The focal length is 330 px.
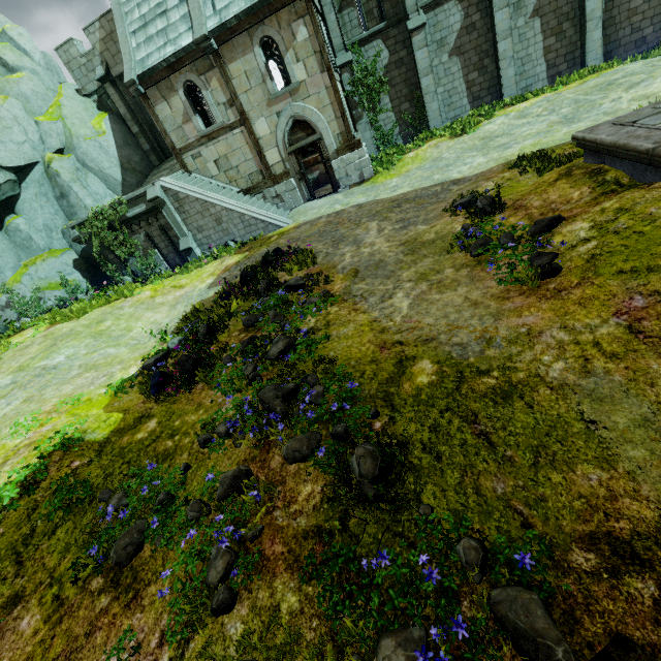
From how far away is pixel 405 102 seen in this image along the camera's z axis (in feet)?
58.7

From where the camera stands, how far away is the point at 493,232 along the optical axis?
696cm

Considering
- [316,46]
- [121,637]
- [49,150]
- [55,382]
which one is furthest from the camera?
[49,150]

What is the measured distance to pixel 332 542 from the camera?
3.31 metres

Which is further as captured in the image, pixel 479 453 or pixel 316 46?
pixel 316 46

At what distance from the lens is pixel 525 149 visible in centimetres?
1105

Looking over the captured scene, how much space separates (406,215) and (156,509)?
389 inches

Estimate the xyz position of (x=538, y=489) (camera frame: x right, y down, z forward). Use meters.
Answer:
(1.89, 1.44, 3.00)

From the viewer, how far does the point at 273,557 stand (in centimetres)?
341

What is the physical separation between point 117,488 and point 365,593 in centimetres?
412

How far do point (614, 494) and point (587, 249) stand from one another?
3695mm

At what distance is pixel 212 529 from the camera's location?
12.4ft

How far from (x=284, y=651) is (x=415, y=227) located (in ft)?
30.2

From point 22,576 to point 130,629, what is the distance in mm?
2152

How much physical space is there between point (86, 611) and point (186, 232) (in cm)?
1487

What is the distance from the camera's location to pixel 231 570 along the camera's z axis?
3.42 metres

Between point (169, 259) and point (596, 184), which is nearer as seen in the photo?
point (596, 184)

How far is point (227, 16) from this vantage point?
13.1m

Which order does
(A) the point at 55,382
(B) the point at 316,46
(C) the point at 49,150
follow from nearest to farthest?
(A) the point at 55,382
(B) the point at 316,46
(C) the point at 49,150

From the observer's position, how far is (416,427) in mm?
4008

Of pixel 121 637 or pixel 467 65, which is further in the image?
pixel 467 65

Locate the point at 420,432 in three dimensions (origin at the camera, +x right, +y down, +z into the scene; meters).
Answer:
(1.07, 1.21, 3.93)

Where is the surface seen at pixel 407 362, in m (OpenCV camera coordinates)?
(1.16, 0.47, 4.98)
